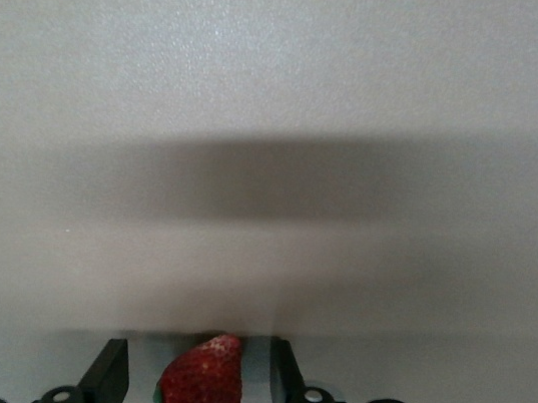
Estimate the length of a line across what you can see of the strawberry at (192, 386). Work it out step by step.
True span ≈ 2.9 cm
Endpoints: (157, 386), (240, 386)
Apparent span = 240 − 157 = 83 px
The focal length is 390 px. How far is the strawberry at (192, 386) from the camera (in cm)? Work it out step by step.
Distance from the camera = focal length × true span / apparent span = 390 × 2.9 / 83 = 13.6 cm
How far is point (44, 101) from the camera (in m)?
0.132
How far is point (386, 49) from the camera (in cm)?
11.8
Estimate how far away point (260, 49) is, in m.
0.121
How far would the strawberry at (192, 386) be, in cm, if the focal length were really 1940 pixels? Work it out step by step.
Distance from the camera = focal length × true span / apparent span = 1940 × 2.9 / 83 = 67.8 cm
